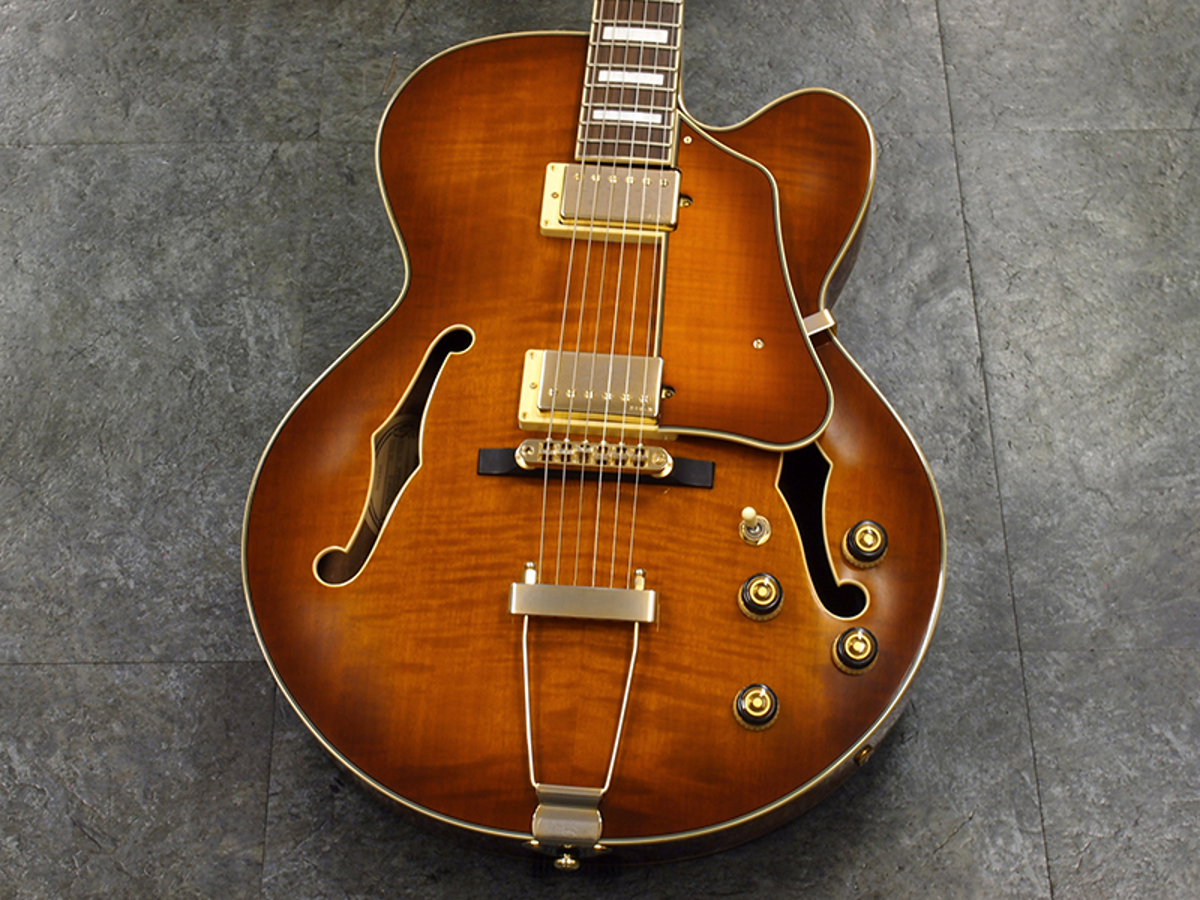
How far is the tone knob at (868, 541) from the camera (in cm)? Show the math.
Edges: (865, 520), (865, 568)
Real size ≈ 2.7 cm
Size in pixels = 568 - 520 = 48 px
Focal length ≈ 2840 px
Depth = focal length * real size / size in pixels = 2840 * 2.7 / 48 = 159.8 cm
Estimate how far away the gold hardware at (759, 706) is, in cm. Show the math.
Edges: (756, 683), (756, 729)
Real size ≈ 2.5 cm
Size in pixels = 729 - 683 = 46 px
Depth = focal length * real size / size in pixels = 2840 * 2.5 / 46 = 154.3 cm
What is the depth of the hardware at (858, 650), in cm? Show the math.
Edges: (855, 626), (855, 674)
Real size ≈ 2.6 cm
Size in pixels = 674 - 626 = 48 px
Depth = focal length * real size / size in pixels = 2840 * 2.6 / 48 = 153.8 cm
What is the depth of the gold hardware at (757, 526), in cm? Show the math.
Edges: (752, 507), (752, 545)
Real size ≈ 2.1 cm
Size in pixels = 545 - 507 = 38 px
Depth = focal length * real size / size in pixels = 2840 * 2.1 / 38 = 156.9 cm
